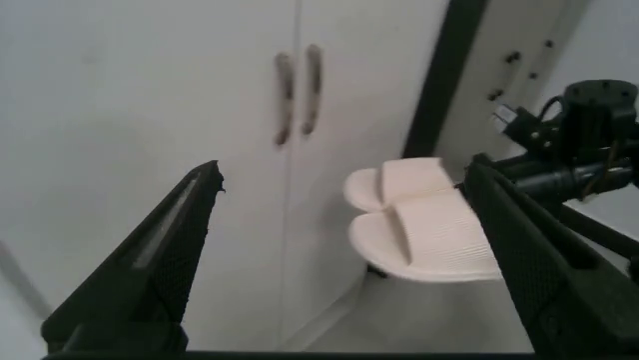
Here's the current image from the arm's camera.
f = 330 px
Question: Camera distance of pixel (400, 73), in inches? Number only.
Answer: 17.4

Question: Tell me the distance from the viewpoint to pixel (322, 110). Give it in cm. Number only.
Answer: 33.0

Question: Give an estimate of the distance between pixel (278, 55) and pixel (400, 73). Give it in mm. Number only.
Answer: 239

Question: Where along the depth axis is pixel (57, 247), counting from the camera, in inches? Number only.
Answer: 7.6

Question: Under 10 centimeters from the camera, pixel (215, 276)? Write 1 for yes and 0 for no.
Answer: 0

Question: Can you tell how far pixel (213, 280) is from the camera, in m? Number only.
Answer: 0.316

